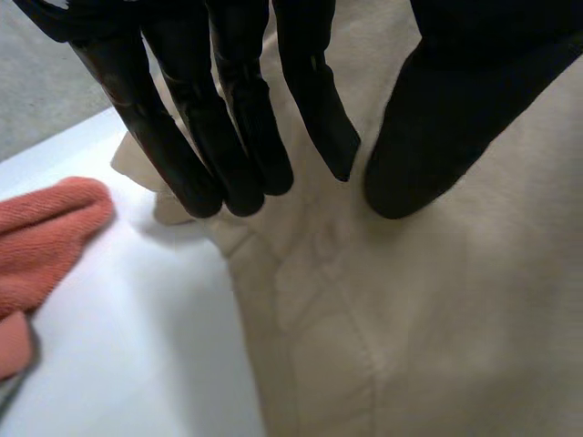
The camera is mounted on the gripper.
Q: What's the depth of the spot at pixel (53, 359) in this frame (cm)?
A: 18.0 cm
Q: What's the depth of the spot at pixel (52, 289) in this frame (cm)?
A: 22.0 cm
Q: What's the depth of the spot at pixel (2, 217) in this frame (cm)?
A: 20.3 cm
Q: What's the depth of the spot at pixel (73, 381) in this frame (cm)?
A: 16.7 cm
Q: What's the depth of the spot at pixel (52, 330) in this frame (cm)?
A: 19.5 cm
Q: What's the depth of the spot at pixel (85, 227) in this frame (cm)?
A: 24.3 cm
